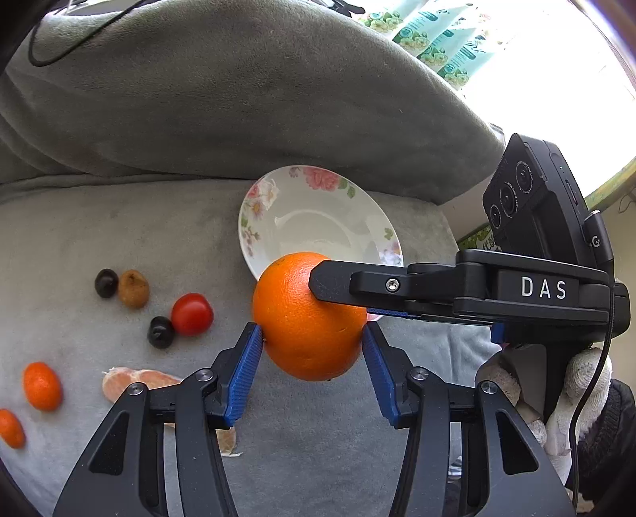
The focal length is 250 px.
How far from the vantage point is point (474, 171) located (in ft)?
1.05

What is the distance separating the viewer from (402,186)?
34.9 centimetres

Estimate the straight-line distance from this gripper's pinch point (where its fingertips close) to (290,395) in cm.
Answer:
9.3

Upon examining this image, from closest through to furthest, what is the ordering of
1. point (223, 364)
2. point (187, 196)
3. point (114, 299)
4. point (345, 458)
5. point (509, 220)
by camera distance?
point (223, 364) → point (509, 220) → point (114, 299) → point (345, 458) → point (187, 196)

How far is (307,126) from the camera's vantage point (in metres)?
0.21

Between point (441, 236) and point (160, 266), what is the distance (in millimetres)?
409

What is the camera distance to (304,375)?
0.387 ft

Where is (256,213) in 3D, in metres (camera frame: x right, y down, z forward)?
(-0.051, -0.045, 0.215)

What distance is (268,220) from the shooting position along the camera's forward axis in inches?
8.95

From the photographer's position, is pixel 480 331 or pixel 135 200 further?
pixel 480 331

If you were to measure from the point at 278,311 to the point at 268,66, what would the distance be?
6.42 inches

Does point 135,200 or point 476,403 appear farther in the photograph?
point 135,200

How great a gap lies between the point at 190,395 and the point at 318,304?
68 mm

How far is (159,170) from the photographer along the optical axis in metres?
0.20

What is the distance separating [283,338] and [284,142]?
0.627 feet

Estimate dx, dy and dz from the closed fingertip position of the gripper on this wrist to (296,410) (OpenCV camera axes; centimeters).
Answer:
(-1.3, 8.8, 4.7)

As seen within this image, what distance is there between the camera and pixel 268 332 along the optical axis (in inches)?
4.59

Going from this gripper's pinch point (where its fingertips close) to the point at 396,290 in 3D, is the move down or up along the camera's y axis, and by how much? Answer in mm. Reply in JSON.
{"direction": "up", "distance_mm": 25}

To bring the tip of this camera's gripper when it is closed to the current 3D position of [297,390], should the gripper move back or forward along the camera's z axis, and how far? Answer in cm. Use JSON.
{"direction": "forward", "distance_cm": 5.6}

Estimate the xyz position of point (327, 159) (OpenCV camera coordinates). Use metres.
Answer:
(0.016, -0.119, 0.265)

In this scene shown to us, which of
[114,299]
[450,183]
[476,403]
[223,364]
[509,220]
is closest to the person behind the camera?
[476,403]

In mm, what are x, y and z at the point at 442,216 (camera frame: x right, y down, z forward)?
(243, -87, 411)

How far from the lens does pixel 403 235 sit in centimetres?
33.3

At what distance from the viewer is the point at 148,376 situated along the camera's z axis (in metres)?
0.12

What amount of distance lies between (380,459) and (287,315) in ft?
0.66

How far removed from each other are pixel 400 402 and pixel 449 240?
1.305ft

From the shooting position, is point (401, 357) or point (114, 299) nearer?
point (401, 357)
